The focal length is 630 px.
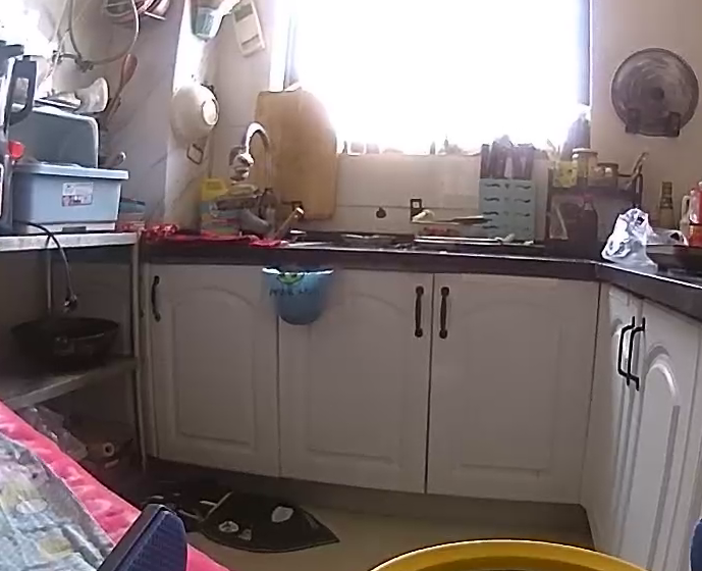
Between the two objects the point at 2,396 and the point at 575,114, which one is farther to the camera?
the point at 575,114

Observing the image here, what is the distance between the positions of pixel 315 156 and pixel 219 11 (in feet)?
2.177

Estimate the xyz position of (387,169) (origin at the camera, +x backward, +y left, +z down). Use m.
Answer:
(-2.139, -0.121, -0.400)

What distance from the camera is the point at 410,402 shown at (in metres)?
1.586

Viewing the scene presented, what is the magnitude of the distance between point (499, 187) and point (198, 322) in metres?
1.049

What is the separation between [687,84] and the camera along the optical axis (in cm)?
180.6

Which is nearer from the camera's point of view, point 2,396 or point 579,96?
point 2,396

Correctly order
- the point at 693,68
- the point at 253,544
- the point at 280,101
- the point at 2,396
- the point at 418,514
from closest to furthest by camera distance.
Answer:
the point at 2,396 → the point at 253,544 → the point at 418,514 → the point at 693,68 → the point at 280,101

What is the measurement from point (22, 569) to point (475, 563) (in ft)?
1.173

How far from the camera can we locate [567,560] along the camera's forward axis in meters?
0.466

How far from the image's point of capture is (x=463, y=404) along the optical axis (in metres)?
1.551

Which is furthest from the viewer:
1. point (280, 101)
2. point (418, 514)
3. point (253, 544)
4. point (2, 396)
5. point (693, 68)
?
point (280, 101)

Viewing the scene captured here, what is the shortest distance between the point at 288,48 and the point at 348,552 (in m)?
1.781

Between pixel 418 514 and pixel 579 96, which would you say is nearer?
pixel 418 514

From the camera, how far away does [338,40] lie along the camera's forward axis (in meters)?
2.248

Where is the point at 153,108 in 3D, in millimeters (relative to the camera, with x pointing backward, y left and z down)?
(-2022, 688, -610)

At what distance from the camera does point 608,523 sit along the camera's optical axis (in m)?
1.122

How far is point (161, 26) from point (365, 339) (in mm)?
1327

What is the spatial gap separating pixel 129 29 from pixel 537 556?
79.85 inches

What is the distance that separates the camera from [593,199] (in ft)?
6.112

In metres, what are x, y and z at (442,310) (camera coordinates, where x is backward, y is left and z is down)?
(-1.544, -0.227, 0.061)

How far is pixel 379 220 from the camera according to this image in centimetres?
214.7

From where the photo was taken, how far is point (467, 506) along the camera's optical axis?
157.1cm
